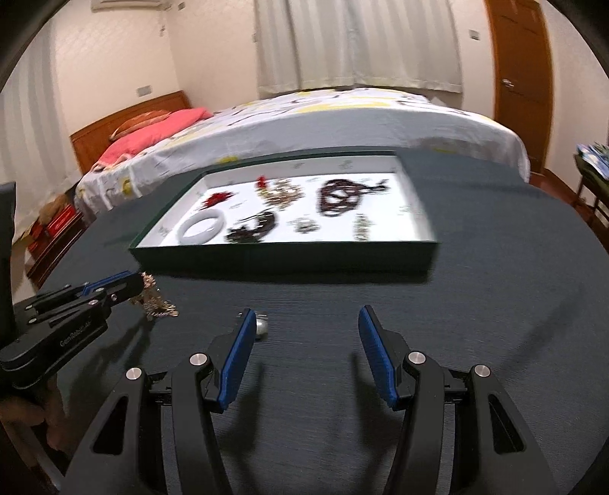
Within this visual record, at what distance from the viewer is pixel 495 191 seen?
10.04 inches

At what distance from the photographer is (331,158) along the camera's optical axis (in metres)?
0.323

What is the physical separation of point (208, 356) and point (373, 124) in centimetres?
55.3

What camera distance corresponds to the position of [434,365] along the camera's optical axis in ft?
0.224

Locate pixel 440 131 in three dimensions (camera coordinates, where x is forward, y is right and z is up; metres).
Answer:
(0.427, 0.313, 0.290)

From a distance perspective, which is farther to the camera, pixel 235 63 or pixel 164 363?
pixel 235 63

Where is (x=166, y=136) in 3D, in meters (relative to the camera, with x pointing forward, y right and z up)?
(1.070, -0.846, 0.708)

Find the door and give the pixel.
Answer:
(522, 76)

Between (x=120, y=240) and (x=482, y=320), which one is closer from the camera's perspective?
(x=482, y=320)

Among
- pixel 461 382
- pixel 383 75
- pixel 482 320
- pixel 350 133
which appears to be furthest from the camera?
pixel 383 75

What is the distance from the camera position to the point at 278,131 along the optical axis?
1.736 ft

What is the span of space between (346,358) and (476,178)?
354 millimetres

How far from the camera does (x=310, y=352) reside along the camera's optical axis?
0.473 feet

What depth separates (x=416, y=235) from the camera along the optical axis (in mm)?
209

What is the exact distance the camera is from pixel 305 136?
1.705 feet

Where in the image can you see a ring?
(262,326)

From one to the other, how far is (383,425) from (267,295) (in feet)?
0.427

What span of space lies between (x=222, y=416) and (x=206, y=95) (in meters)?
2.439

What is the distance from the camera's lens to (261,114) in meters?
0.755
